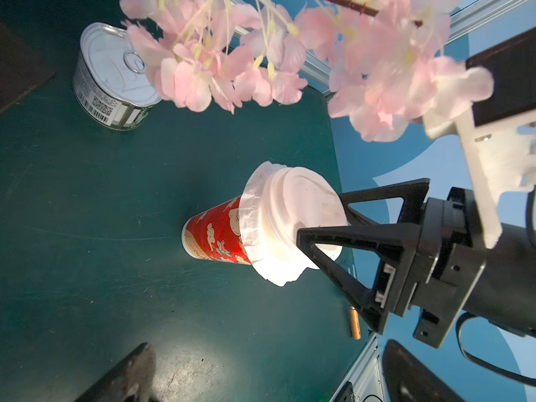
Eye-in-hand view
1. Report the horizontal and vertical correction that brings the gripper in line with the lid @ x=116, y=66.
15.0 cm to the left, 10.5 cm up.
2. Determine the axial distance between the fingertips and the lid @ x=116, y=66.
Approximately 19.4 cm.
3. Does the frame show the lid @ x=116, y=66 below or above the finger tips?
Above.
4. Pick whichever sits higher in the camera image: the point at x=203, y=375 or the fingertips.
The fingertips.
